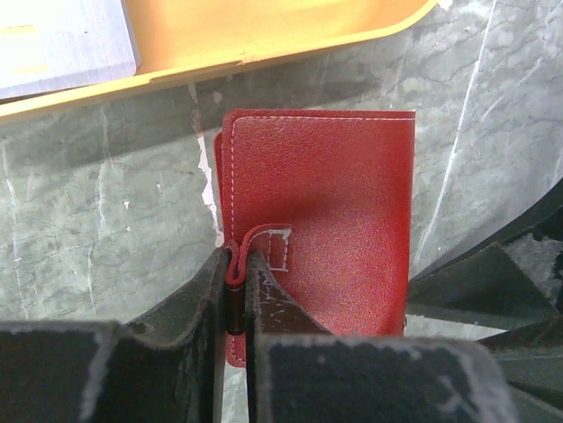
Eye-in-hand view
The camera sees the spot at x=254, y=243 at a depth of 15 cm.
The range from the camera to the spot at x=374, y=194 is 15 cm.
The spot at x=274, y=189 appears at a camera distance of 14 cm.
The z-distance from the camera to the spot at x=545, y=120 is 21 cm.
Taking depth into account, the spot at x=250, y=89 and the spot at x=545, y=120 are 16 cm apart.
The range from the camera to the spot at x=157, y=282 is 15 cm.
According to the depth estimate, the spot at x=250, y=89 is 15 cm from the camera.
